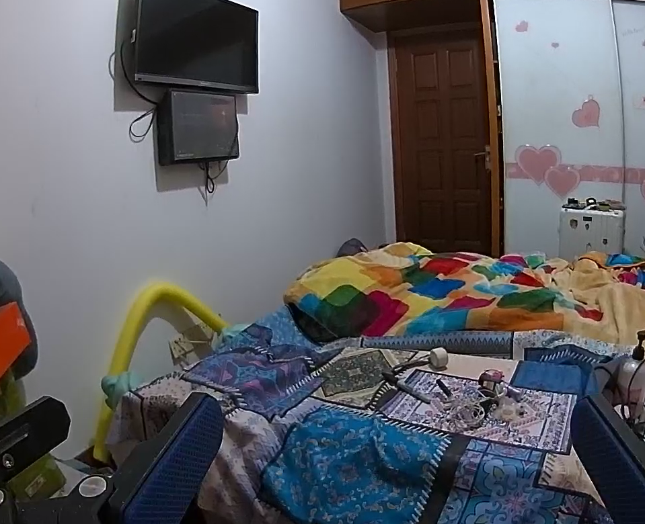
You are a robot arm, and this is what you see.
> Work out how far the pump bottle near (640, 359) is from the blue patchwork cover near (365, 463).
0.56 m.
> Work out how far the point at (87, 188) is from the point at (353, 193).
1.99 m.
> Work out how far the point at (540, 229) is from the point at (532, 29).
1.26 m.
